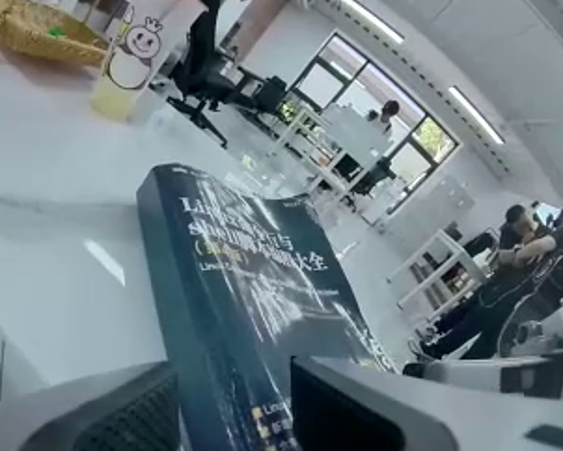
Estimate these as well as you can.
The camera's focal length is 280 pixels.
- How far does the camera sit from the spot at <288, 12>?
- around 4.66 m
- Which is at a greater distance from the camera, the spot at <409, 10> or the spot at <485, 148>?
- the spot at <485, 148>
- Which is nearer to us in this shot, the spot at <191, 56> or the spot at <133, 53>?
- the spot at <133, 53>
- Check which of the spot at <241, 101> and the spot at <289, 21> is farther from the camera.
- the spot at <289, 21>
